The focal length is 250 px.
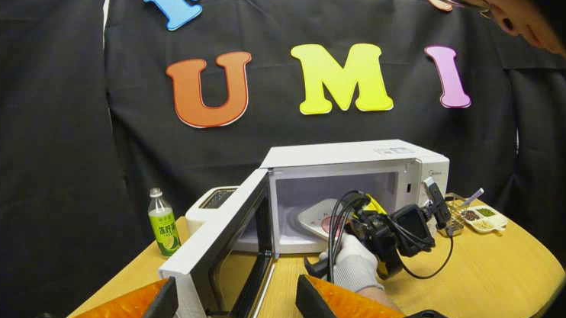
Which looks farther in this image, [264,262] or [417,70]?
[417,70]

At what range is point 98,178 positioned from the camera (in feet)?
2.091

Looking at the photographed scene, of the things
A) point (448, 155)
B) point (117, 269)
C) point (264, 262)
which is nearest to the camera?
point (264, 262)

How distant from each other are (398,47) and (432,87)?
0.206m

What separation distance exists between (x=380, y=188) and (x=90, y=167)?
862 mm

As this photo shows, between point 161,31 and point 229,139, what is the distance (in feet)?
1.786

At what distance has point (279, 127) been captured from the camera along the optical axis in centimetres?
79.7

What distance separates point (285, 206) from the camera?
0.648 metres

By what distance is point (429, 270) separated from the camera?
1.255 feet

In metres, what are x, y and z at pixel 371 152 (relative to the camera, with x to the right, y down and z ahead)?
(0.194, -0.017, 0.512)

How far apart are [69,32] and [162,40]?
37.3cm

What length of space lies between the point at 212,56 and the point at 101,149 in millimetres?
532

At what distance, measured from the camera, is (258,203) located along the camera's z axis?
1.240ft

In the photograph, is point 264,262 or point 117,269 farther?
point 117,269

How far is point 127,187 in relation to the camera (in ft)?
2.412

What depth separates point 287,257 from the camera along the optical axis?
0.499 meters

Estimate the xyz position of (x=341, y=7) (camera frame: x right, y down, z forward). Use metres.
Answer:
(0.249, -0.647, 0.737)

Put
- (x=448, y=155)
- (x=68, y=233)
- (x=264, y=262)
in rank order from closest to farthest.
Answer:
(x=264, y=262) < (x=68, y=233) < (x=448, y=155)

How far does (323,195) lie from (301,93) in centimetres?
39.0

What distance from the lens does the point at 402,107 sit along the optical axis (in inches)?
30.81

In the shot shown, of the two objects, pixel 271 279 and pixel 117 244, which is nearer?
pixel 271 279

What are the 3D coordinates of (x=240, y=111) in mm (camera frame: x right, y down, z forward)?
(-136, -178, 780)

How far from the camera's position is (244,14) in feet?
2.403
